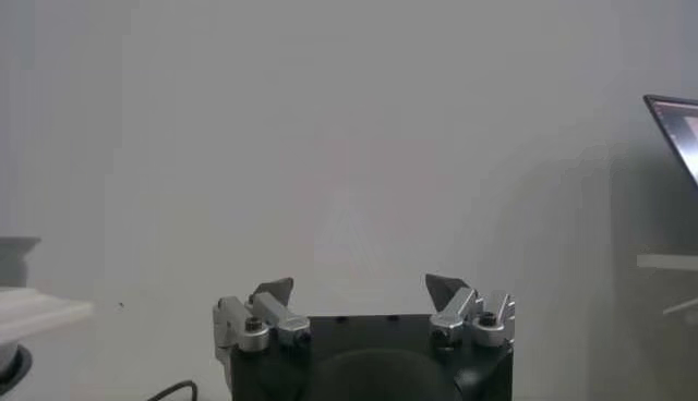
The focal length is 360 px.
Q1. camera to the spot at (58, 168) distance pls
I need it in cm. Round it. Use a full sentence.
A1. The range from the camera to the spot at (58, 168) is 50 cm.

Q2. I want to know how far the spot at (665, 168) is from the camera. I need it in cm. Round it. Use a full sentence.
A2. From the lens, the spot at (665, 168) is about 58 cm away.

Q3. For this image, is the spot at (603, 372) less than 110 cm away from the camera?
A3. yes

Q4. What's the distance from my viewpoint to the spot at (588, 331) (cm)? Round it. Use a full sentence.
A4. From the viewpoint of this photo, the spot at (588, 331) is 54 cm away.

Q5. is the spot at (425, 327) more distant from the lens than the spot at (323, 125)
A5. no

